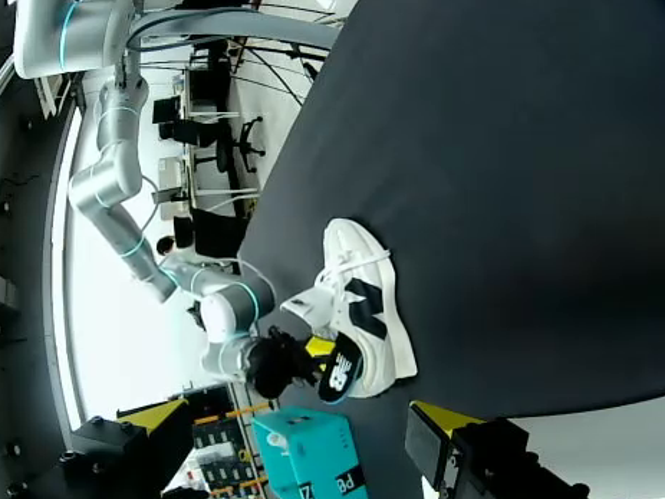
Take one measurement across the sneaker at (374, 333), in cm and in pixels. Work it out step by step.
Real size ≈ 20.8 cm
Edges: (324, 265), (405, 375)
Apparent size = sqrt((405 - 324)^2 + (375 - 265)^2) = 137 px
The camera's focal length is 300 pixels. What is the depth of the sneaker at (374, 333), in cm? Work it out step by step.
Depth = focal length * real size / apparent size = 300 * 20.8 / 137 = 45.5 cm
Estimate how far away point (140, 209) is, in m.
3.48
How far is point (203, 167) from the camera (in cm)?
399.6
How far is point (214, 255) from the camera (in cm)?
248.3
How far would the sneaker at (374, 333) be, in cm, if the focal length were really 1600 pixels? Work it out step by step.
Depth = focal length * real size / apparent size = 1600 * 20.8 / 137 = 242.9 cm
